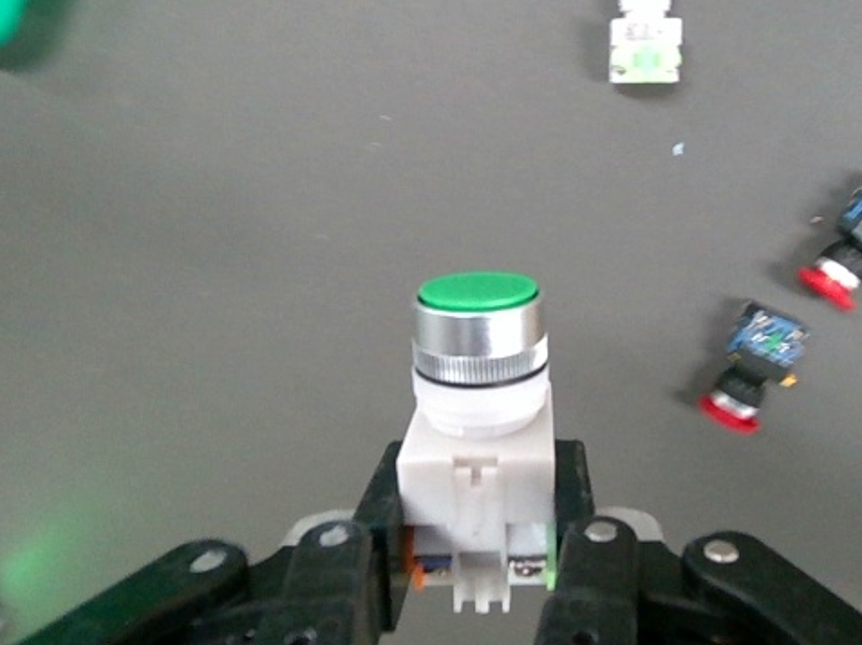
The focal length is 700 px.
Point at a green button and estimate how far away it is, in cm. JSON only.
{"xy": [483, 289], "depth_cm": 15.1}
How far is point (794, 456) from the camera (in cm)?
46.4
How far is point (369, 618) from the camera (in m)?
0.110
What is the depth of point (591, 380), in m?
0.460
